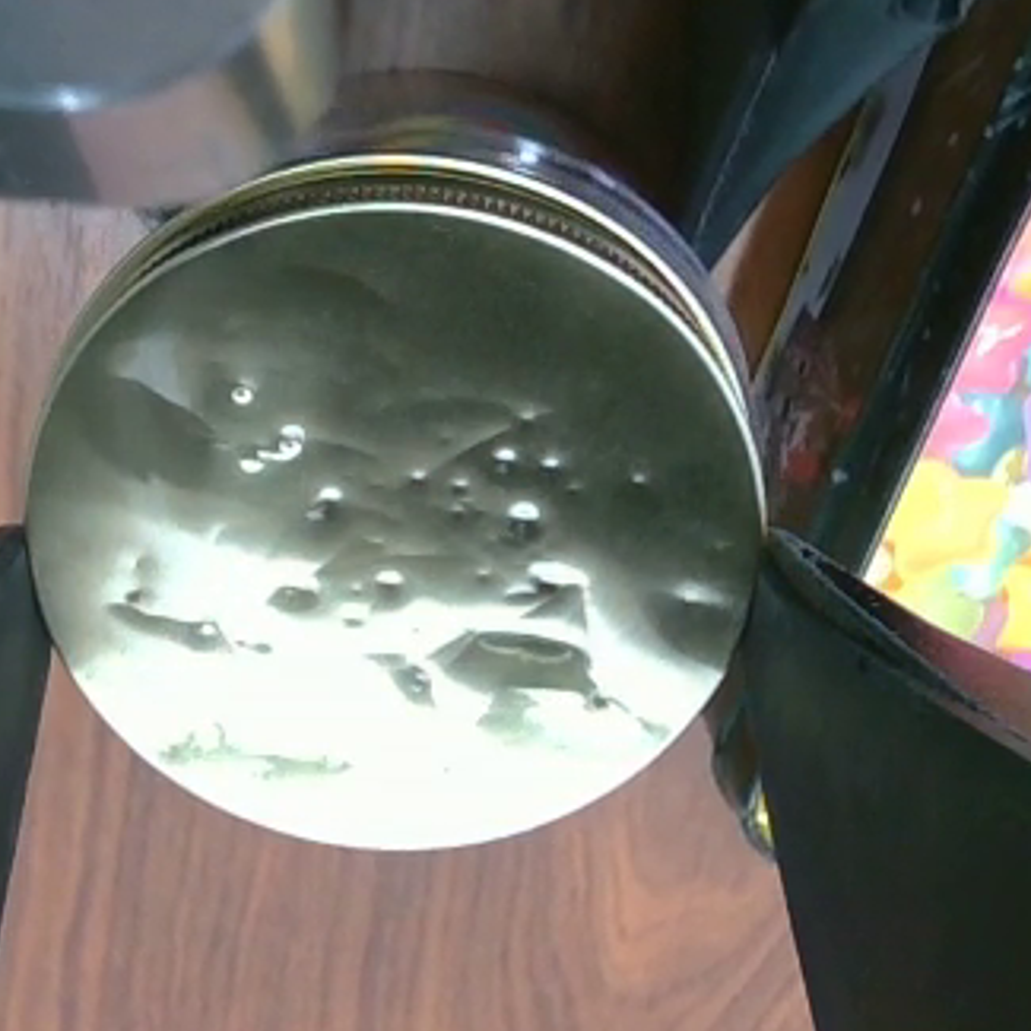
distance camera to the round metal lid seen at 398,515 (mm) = 136
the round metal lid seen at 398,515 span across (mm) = 79
